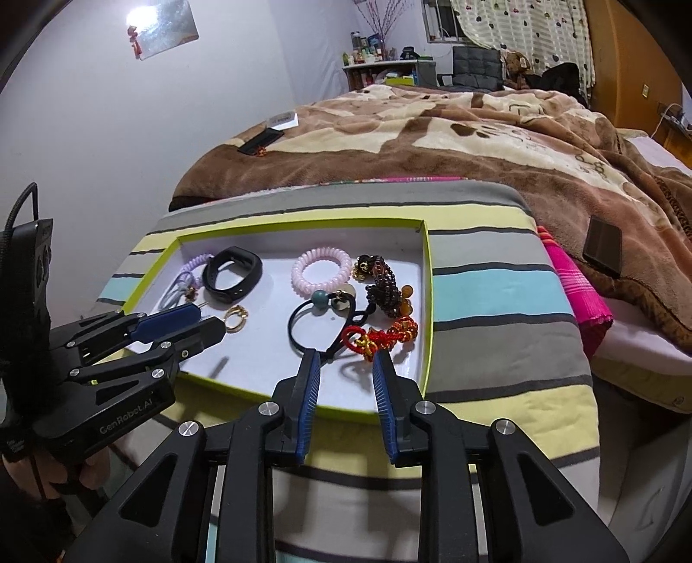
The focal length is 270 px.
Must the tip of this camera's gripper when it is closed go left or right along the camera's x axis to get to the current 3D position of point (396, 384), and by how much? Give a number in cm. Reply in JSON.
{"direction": "right", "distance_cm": 1.8}

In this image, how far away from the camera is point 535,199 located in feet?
1.124

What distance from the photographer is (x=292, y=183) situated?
0.518m

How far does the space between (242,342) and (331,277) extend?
85mm

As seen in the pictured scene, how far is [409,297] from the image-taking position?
0.178m

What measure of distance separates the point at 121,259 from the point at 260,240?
147.2 centimetres

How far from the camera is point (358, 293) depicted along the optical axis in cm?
20.1

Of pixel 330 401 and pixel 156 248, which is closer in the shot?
pixel 330 401

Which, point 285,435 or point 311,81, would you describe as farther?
point 311,81

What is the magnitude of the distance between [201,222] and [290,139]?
0.530 meters

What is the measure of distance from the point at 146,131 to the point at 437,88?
6.554 ft

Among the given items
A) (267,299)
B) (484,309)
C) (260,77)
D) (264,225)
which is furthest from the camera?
(260,77)

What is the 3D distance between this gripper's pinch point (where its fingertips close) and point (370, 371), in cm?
3.5

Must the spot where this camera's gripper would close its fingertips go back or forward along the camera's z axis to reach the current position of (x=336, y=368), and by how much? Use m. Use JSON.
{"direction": "forward", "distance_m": 0.034}

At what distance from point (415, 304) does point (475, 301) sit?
0.146 ft

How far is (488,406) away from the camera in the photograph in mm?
126

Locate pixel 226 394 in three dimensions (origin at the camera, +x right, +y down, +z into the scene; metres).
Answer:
(-0.082, 0.071, 0.162)

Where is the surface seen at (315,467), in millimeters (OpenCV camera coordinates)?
(-16, 98, 124)

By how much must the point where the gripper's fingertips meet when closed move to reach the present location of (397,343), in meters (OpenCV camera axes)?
(0.033, -0.003, 0.039)

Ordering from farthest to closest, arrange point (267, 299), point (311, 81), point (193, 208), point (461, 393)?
point (311, 81), point (193, 208), point (267, 299), point (461, 393)

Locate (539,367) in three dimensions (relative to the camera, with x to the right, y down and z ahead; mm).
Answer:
(123, 48, 130)

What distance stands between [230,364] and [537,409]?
20.7 centimetres

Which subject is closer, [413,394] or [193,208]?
[413,394]

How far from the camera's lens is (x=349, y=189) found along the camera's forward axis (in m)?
0.309

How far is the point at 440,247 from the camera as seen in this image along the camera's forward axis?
0.221 meters

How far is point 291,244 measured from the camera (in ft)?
0.796

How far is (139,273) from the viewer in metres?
0.303
